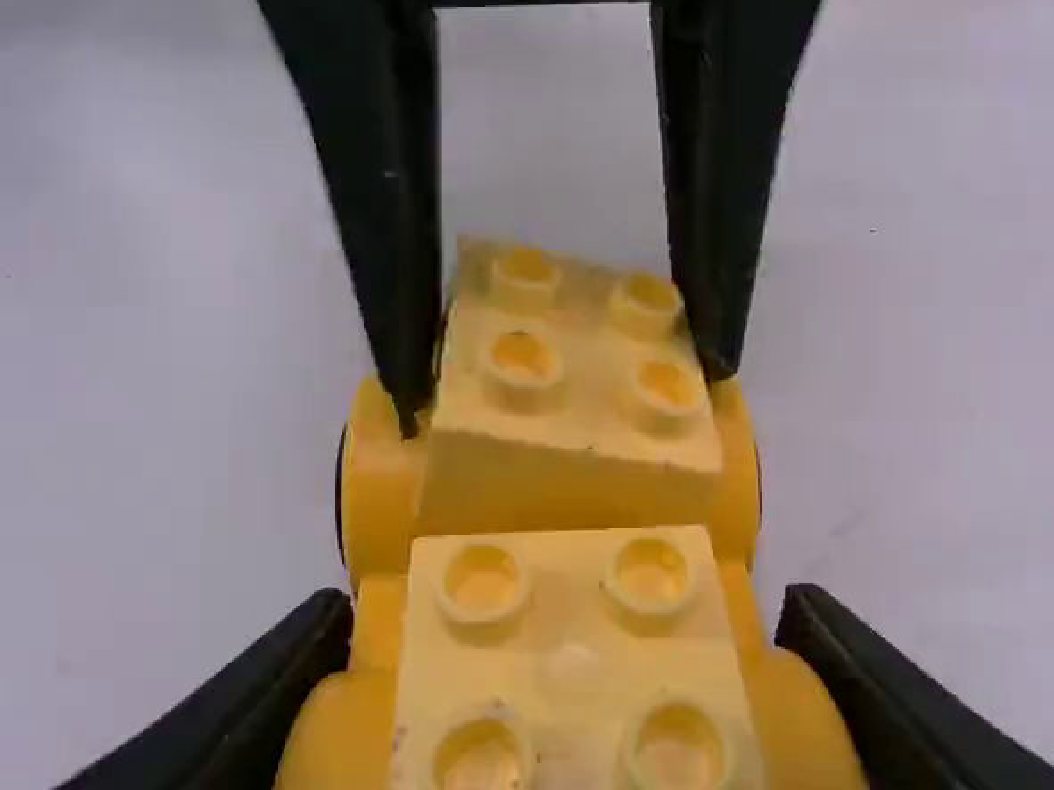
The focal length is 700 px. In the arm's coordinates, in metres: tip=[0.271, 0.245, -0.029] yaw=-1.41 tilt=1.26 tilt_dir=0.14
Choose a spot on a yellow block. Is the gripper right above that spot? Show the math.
Yellow block: at (568, 662)
Spot straight below the gripper: (577, 628)
Gap right in the picture ~ -0.002 m
Gap up in the picture ~ -0.015 m
Picture right, in the arm's axes = (cos(yaw), sin(yaw)) = (cos(-1.41), sin(-1.41)) = (0.160, -0.987)
Picture up, in the arm's axes = (-sin(yaw), cos(yaw)) = (0.987, 0.160)
Move = gap right * picture right + gap up * picture up = -0.002 * (0.160, -0.987) + (-0.015) * (0.987, 0.160) = (-0.015, 0.000) m
New position = tip + move = (0.271, 0.245) + (-0.015, 0.000) = (0.256, 0.245) m
Distance to move = sqrt((-0.015)**2 + 0.000**2) = 0.015 m
Lined up (within 0.02 m)? 0.015 < 0.02, so yes
